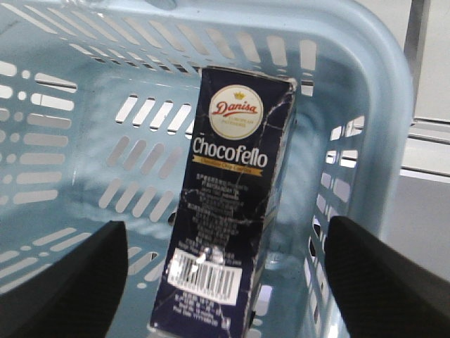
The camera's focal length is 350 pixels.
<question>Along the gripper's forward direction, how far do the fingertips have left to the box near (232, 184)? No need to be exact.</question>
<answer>It's 3 cm.</answer>
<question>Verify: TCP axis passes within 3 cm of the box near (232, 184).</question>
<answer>Yep</answer>
